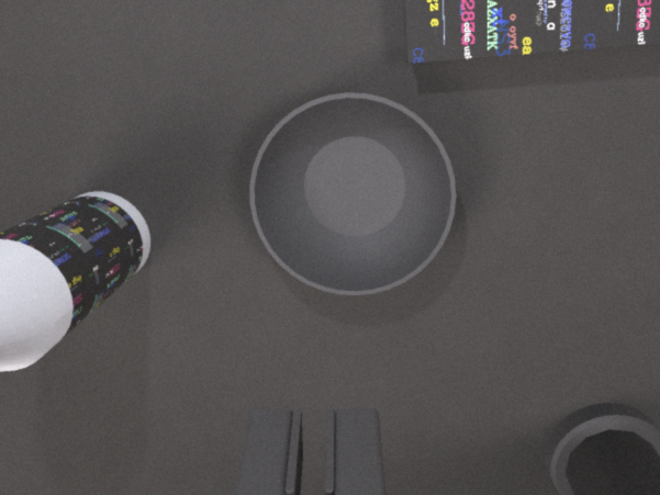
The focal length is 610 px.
Is the bowl located at (353, 193) located at the right of the gripper, in this picture? Return JSON.
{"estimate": true}

Do I correct left or right to get aligned with the bottle located at (64, 270)? Return JSON.
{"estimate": "left"}

Is the spot at pixel (562, 87) beyond where the jaws end up after a 54 centimetres advance along their pointing direction? Return JSON.
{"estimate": false}

